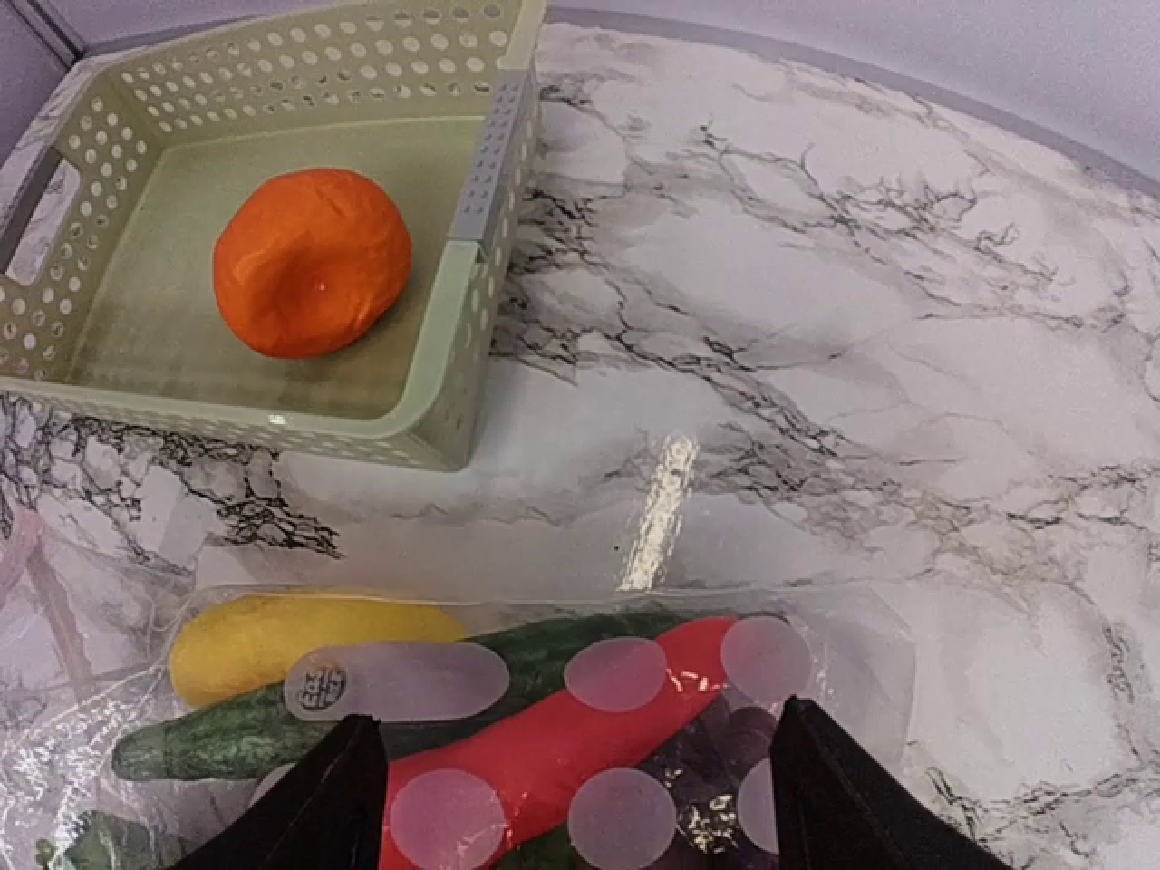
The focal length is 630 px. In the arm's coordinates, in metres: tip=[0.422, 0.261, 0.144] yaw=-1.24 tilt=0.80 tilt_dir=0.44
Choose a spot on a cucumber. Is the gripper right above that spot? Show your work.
Cucumber: at (240, 738)
Spot straight below the gripper: (613, 683)
Offset right in the picture ≈ -0.105 m
Offset up in the picture ≈ -0.018 m
Picture right, in the arm's axes = (cos(yaw), sin(yaw)) = (cos(-1.24), sin(-1.24)) = (0.325, -0.946)
Picture up, in the arm's axes = (-sin(yaw), cos(yaw)) = (0.946, 0.325)
Move = offset right * picture right + offset up * picture up = -0.105 * (0.325, -0.946) + (-0.018) * (0.946, 0.325) = (-0.051, 0.093) m
Target = tip + move = (0.422, 0.261) + (-0.051, 0.093) = (0.371, 0.354) m
Length of the move = sqrt((-0.051)^2 + 0.093^2) = 0.106 m
Lined up (within 0.02 m)? 0.106 >= 0.02, so no
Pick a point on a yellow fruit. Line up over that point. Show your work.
Yellow fruit: at (243, 644)
Spot straight below the gripper: (613, 683)
Offset right in the picture ≈ -0.117 m
Offset up in the picture ≈ 0.010 m
Picture right, in the arm's axes = (cos(yaw), sin(yaw)) = (cos(-1.24), sin(-1.24)) = (0.325, -0.946)
Picture up, in the arm's axes = (-sin(yaw), cos(yaw)) = (0.946, 0.325)
Move = offset right * picture right + offset up * picture up = -0.117 * (0.325, -0.946) + 0.010 * (0.946, 0.325) = (-0.029, 0.114) m
Target = tip + move = (0.422, 0.261) + (-0.029, 0.114) = (0.393, 0.375) m
Length of the move = sqrt((-0.029)^2 + 0.114^2) = 0.118 m
Lined up already (within 0.02 m)? 0.118 >= 0.02, so no
